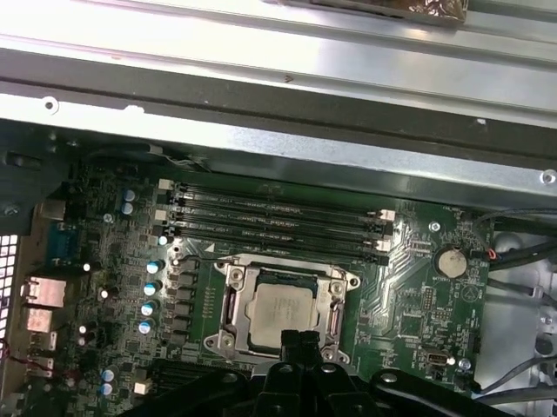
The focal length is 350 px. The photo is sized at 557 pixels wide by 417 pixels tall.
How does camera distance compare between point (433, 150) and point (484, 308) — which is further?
point (484, 308)

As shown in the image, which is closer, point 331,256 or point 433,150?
point 433,150

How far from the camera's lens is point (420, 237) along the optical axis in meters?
0.24

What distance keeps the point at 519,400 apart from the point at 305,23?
0.29 m

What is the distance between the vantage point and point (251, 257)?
240 mm

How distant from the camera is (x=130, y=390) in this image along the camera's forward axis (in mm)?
239

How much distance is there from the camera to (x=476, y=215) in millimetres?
242

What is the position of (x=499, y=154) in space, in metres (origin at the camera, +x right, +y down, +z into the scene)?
(0.062, -0.016, 0.095)

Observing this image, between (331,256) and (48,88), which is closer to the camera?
(48,88)

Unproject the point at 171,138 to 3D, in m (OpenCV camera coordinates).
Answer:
(-0.028, -0.020, 0.093)

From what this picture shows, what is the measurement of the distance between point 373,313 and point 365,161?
6.97 inches

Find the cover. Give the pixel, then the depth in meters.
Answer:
(237, 300), 0.234 meters

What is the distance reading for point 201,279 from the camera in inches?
9.47

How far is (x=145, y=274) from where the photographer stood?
0.24 m

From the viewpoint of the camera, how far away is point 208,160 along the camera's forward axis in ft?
0.75

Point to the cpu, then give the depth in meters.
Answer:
[283, 314], 0.234 meters

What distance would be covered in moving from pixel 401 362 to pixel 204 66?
265 mm

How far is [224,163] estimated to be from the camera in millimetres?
231

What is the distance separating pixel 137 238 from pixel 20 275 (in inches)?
2.75
